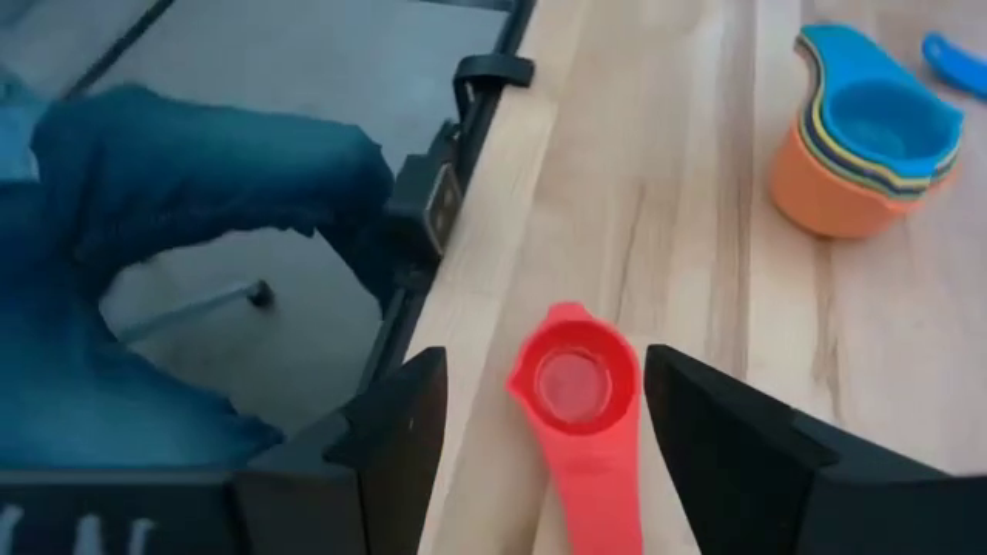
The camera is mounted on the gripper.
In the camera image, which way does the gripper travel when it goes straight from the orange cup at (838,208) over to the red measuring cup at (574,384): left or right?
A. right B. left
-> B
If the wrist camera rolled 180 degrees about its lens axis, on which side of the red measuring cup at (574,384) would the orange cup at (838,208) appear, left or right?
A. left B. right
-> A
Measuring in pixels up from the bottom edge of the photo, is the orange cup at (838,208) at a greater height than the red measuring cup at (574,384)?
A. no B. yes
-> B
